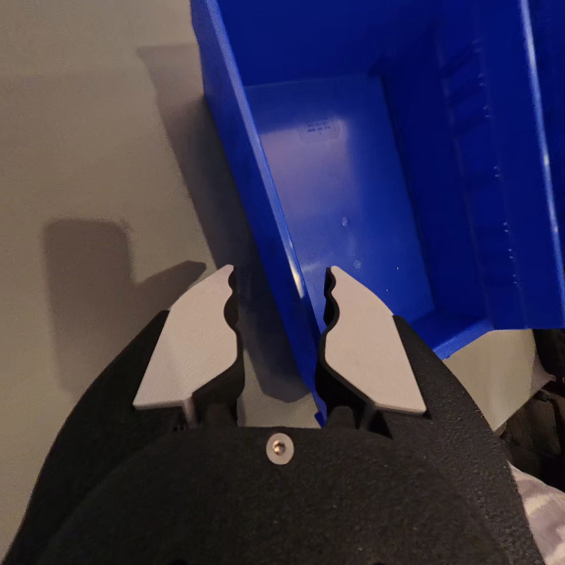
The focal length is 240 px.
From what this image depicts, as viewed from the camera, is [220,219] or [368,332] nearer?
[368,332]

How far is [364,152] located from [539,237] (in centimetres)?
16.2

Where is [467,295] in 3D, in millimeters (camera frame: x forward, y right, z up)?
(246, 192, -13)

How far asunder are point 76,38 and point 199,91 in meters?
0.08

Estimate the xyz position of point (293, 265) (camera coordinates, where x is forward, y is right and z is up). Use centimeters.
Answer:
(11.3, 0.5, 0.8)

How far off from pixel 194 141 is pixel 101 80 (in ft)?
0.22

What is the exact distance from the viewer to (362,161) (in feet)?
0.79

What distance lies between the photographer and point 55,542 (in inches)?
1.50

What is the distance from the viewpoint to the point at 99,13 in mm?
164

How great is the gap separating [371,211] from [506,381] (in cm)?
31.9

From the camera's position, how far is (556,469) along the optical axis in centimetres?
151.7

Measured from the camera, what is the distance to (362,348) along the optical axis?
0.08 m

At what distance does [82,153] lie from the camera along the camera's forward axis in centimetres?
16.5

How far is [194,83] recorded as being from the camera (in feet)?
0.61

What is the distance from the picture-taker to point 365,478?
1.79 inches

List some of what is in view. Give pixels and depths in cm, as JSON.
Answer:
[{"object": "ribbed blue wall", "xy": [473, 153], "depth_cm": 20.3}, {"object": "beige table", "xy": [76, 122], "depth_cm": 16.3}]

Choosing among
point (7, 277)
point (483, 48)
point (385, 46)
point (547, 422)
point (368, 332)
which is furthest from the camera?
point (547, 422)

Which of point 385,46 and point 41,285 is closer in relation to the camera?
point 41,285
